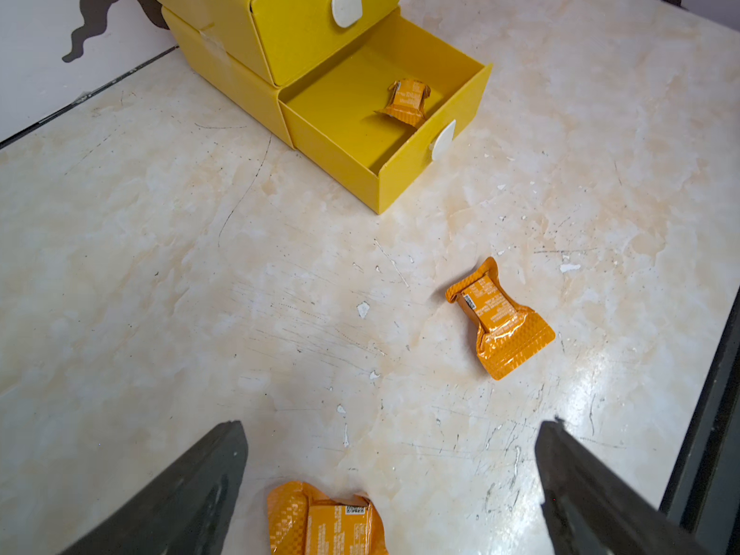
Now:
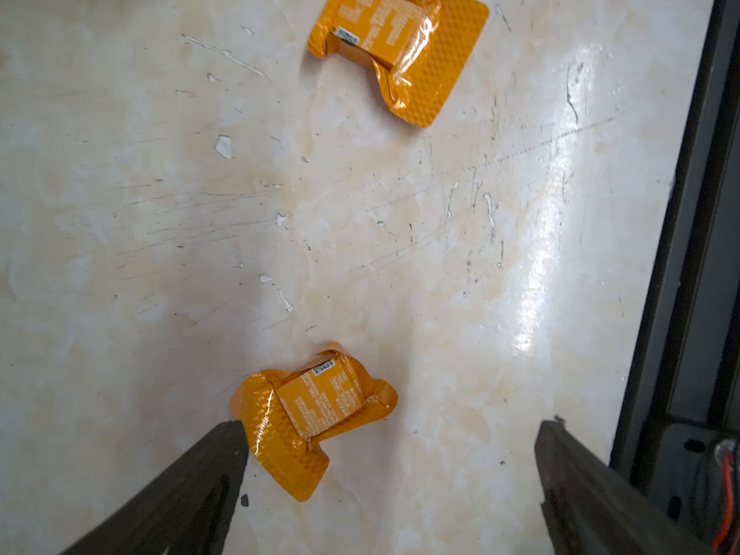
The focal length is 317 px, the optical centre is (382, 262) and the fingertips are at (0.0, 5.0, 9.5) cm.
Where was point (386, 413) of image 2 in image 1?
out of view
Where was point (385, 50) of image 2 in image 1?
[488, 321]
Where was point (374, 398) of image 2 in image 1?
out of view
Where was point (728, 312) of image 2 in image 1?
out of view
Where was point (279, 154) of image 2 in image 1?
[393, 334]
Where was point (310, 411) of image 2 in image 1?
[325, 543]
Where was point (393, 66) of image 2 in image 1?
[488, 332]
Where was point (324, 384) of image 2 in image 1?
[348, 526]
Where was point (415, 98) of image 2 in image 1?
[494, 357]
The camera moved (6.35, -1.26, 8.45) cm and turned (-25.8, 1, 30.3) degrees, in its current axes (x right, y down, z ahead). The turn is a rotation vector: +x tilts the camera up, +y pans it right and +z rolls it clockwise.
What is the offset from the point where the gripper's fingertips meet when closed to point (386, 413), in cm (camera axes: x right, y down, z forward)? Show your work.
Match in image 1: out of view, so can't triangulate
Estimated depth ≈ 17.1 cm
Right of the camera ≈ 0.2 cm
Down from the camera ≈ 7.7 cm
From the fingertips = (right, down, depth) - fingertips = (0.2, 7.7, 17.1) - (0.0, 5.0, 9.5) = (0.2, 2.7, 7.6) cm
Would closing now pinch that exact spot? no
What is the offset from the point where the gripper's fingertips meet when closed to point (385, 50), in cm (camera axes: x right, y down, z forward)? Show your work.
Match in image 1: (488, 321)
Lens distortion: small
Without the rotation = (488, 321) rotated by (25.8, -1, -30.3) degrees = (465, 118)
Parallax in x = 465 - 385 = 80 px
Pixels from centre = 465 - 382 = 83 px
Depth = (focal length · move right - pixels from centre · move ahead) / parallax = (317 · 6.35 - 83 · 8.45) / 80 = (2012.95 - 701.35) / 80 = 1311.6 / 80 = 16.4 cm
Right of the camera ≈ 0.1 cm
Down from the camera ≈ -10.3 cm
From the fingertips = (right, down, depth) - fingertips = (0.1, -10.3, 16.4) - (0.0, 5.0, 9.5) = (0.1, -15.3, 6.9) cm
Would closing now pinch that exact spot? no
